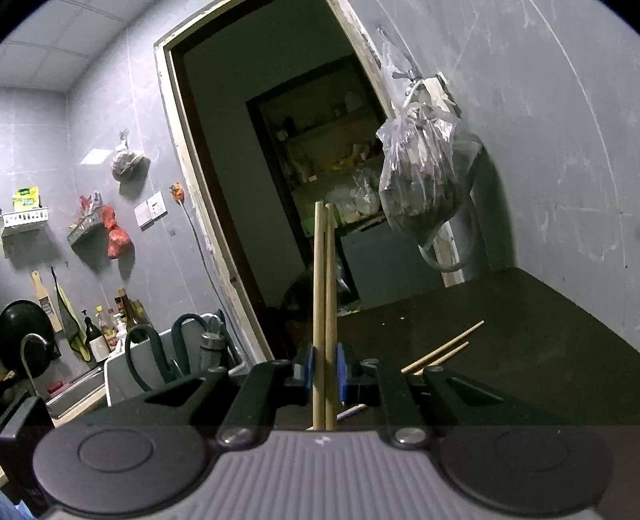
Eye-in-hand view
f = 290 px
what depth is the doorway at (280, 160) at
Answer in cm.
approximately 210.7 centimeters

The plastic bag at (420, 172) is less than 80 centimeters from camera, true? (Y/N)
Y

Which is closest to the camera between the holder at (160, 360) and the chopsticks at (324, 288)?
the chopsticks

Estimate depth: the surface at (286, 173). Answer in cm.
approximately 211.6 centimeters

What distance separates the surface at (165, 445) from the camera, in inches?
approximately 1.8 inches

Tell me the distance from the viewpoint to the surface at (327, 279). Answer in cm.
approximately 13.1 centimeters

